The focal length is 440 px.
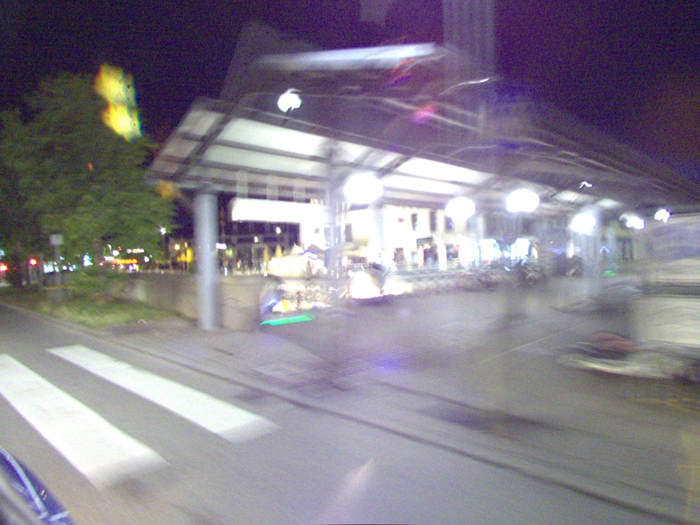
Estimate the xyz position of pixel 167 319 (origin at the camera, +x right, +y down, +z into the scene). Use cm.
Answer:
(-401, 123, 984)

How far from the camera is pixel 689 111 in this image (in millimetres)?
3729

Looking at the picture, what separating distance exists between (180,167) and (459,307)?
24.2 ft

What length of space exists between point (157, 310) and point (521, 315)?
860cm

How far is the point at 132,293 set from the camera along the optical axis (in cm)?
1425

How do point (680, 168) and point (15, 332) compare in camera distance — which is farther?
point (15, 332)

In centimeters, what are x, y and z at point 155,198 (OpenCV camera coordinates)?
(-589, -190, 1358)

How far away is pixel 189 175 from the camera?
10736 millimetres

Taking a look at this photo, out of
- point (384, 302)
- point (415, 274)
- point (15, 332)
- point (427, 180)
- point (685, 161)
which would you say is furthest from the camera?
point (384, 302)

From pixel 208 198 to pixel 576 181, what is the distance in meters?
16.3

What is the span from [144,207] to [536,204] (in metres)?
16.4

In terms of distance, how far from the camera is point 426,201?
1727 centimetres

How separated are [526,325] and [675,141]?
4749 mm

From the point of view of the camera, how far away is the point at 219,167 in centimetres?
1104

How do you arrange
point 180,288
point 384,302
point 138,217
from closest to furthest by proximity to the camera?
point 180,288, point 138,217, point 384,302

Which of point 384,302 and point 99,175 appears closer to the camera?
point 99,175

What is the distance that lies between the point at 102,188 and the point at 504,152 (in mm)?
11476

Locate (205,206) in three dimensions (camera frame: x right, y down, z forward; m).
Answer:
(-2.98, -1.13, 9.21)

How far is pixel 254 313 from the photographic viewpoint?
29.0 feet

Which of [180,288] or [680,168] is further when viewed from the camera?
[180,288]

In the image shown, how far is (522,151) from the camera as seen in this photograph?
3.83 metres

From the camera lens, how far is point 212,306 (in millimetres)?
9272

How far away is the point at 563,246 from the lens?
11766 mm
